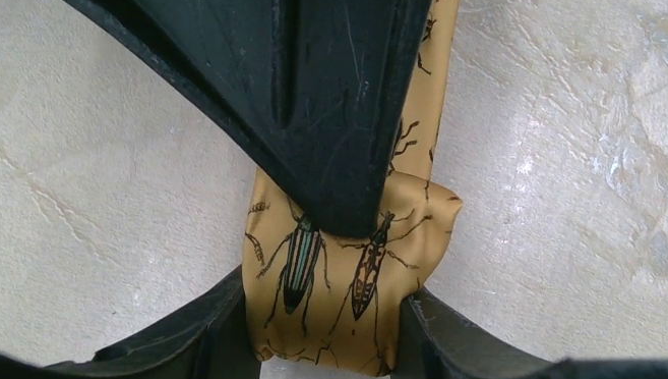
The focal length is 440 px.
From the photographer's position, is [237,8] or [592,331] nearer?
[237,8]

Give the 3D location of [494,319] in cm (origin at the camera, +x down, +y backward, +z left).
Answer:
(4.6, -15.4, -5.7)

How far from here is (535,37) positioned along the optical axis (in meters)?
0.152

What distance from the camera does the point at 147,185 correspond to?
15.7 cm

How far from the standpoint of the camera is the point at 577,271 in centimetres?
15.3

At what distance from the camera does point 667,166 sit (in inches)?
5.96

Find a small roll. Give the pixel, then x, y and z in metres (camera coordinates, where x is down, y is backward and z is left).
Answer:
(340, 283), at (0.023, -0.110, -0.002)

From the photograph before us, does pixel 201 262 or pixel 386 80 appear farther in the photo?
pixel 201 262

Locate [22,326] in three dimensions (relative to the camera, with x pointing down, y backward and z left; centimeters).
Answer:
(4.9, -16.0, 11.1)

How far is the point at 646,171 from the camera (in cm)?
15.2

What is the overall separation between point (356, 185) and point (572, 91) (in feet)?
0.337

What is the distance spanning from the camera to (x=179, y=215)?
0.157 metres

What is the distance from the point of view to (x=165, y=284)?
15.8 cm

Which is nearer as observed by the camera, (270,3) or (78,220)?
(270,3)

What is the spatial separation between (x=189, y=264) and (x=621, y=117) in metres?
0.162

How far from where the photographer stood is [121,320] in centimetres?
15.8

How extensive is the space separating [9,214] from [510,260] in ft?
0.588

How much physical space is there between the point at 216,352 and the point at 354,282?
44 millimetres
